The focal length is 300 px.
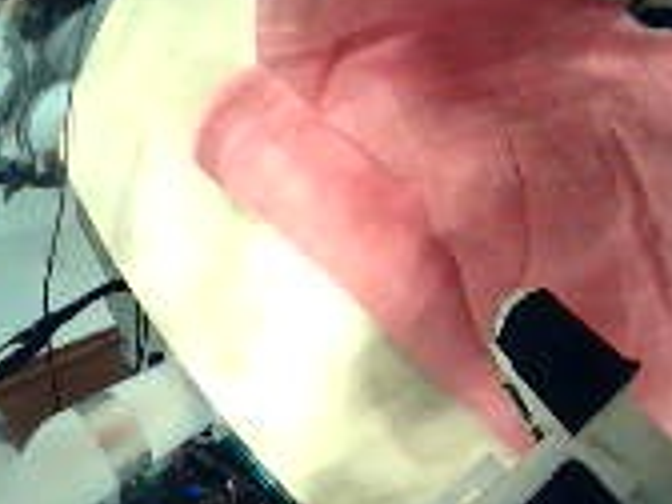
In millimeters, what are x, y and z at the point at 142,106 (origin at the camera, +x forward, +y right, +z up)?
(253, -184, 152)

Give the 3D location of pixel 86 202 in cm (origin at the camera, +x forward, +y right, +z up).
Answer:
(32.9, -32.8, 8.2)

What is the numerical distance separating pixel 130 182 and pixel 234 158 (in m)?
0.19

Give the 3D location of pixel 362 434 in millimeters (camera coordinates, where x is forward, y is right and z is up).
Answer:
(198, 21, -134)

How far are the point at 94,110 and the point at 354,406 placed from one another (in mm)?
444

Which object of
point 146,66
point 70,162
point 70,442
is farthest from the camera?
point 70,162

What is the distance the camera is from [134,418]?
0.722 feet

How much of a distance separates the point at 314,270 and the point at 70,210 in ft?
7.09

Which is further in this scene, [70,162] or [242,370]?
[70,162]

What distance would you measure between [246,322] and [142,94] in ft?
0.81

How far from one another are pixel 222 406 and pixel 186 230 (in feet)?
0.57

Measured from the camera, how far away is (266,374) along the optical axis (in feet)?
0.75

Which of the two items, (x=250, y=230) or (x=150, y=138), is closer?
(x=250, y=230)

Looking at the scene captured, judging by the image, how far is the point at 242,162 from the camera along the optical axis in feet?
0.55

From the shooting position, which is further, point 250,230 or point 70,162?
point 70,162

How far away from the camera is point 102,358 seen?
1.19 m

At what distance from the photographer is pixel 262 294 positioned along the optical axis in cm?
21.7

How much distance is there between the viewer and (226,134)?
0.551ft

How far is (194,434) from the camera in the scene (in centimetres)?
27.3

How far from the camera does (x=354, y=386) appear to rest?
0.20 metres

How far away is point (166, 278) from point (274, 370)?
14.2cm

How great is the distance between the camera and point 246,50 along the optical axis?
7.70 inches

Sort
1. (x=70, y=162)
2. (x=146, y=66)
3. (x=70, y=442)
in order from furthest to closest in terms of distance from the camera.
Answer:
(x=70, y=162) → (x=146, y=66) → (x=70, y=442)
